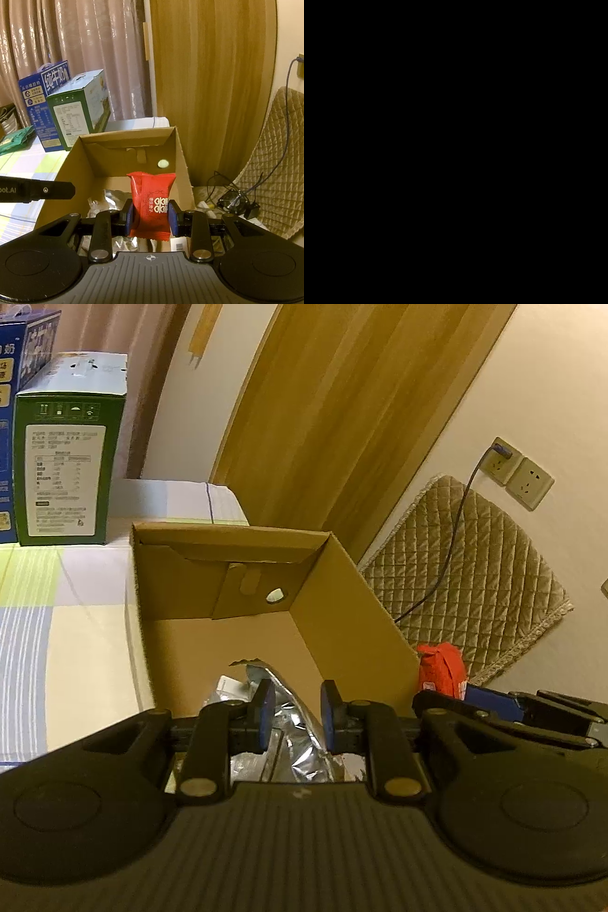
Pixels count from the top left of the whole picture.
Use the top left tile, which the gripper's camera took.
Question: Okay, the red snack packet at (151,201) versus the green pouch at (13,140): which one's closer to the camera? Tell me briefly.
Answer: The red snack packet is closer.

Question: Depth-wise, which is further back, the surface at (190,21) or the surface at (109,38)? Tell me briefly.
Answer: Farther: the surface at (109,38)

Question: How much is the distance from the red snack packet at (151,201) to the quilted chair at (291,163)? Tell me briefly.
Answer: They're about 56.2 cm apart.

Question: Say the depth of the quilted chair at (291,163). Tell me briefly.
Answer: 44.8 cm.

